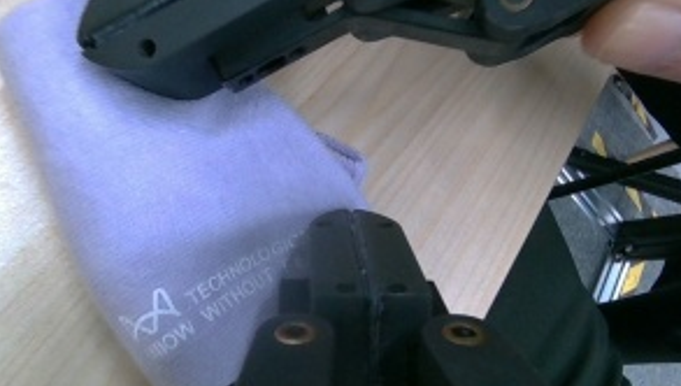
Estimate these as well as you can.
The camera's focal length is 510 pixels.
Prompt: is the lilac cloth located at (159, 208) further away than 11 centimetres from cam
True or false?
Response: False

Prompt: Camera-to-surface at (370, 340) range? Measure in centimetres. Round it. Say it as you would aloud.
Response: Seven centimetres

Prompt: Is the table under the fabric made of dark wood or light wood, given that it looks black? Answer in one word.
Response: Light

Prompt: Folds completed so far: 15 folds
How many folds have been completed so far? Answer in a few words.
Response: 15 folds

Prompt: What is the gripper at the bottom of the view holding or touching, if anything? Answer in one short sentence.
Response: Its closed jaws are over the edge of the cloth, but it isn't clear whether they are touching it.

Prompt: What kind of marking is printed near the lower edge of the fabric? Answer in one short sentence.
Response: It has a pale looping logo and capital lettering that includes the word TECHNOLOGIC.

